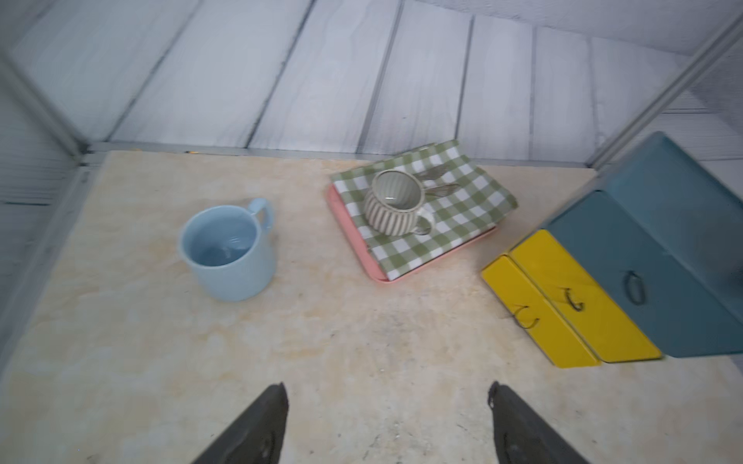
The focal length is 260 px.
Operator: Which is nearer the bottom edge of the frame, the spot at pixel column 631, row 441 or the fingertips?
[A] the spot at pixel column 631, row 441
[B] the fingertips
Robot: [A] the spot at pixel column 631, row 441
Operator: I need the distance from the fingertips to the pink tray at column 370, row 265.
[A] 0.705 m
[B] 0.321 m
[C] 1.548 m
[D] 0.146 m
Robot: [B] 0.321 m
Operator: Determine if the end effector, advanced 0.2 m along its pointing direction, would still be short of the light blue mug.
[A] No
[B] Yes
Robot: [B] Yes
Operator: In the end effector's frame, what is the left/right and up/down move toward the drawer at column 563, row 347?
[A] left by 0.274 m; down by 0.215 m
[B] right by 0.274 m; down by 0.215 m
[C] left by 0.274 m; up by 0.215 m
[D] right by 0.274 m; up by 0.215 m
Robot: [B] right by 0.274 m; down by 0.215 m
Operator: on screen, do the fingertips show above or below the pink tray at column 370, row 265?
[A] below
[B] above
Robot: [A] below
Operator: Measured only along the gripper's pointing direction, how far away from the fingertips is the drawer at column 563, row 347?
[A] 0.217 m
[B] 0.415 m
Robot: [A] 0.217 m
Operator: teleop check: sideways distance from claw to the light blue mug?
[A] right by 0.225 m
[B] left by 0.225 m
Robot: [B] left by 0.225 m
